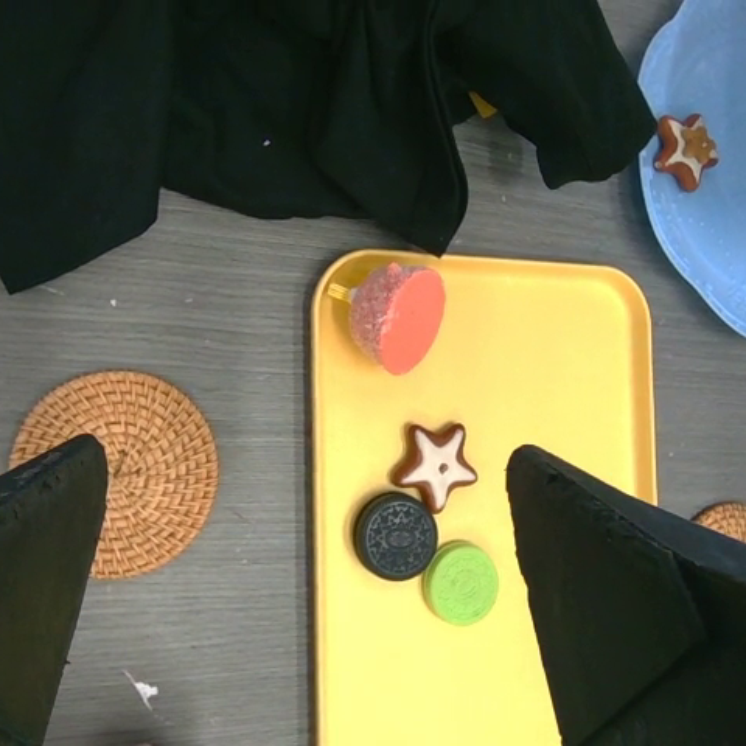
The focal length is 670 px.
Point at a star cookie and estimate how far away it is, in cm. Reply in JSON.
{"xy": [435, 470], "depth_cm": 36.2}
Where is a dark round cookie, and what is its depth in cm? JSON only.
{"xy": [393, 521], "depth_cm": 35.0}
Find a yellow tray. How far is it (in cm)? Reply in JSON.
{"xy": [535, 369], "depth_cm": 39.7}
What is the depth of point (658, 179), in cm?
42.9
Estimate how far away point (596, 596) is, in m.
0.101
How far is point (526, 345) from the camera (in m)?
0.396
